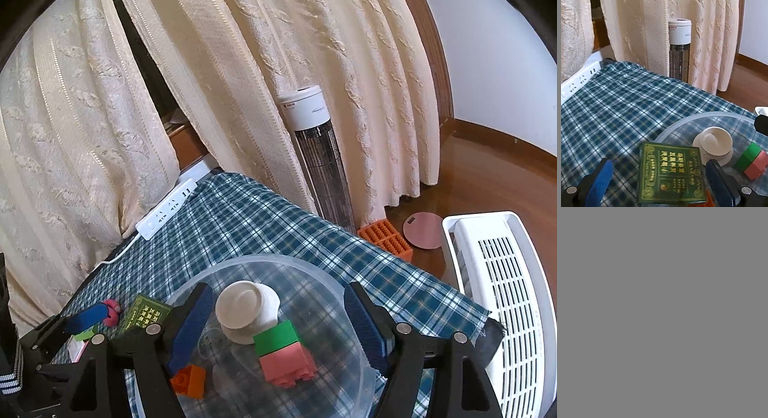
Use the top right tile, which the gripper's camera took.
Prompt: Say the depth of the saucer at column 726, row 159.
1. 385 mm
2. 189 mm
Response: 2

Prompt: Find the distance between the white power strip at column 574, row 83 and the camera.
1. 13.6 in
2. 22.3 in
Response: 1

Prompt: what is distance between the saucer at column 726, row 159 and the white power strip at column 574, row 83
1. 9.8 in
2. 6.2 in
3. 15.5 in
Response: 3

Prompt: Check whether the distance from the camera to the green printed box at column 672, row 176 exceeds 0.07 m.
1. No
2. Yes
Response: 2

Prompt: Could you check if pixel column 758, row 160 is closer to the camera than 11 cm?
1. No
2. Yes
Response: 1

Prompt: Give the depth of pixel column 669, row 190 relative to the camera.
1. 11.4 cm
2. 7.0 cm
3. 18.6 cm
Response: 1

